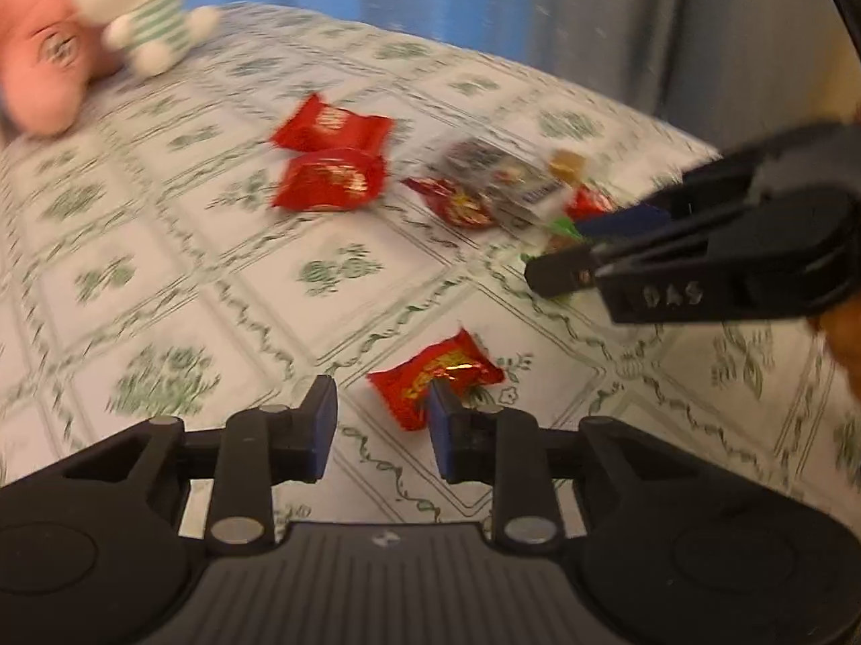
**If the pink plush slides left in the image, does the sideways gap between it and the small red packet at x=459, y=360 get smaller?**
no

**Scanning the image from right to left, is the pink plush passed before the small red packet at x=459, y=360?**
no

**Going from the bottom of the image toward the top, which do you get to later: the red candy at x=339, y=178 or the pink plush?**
the pink plush

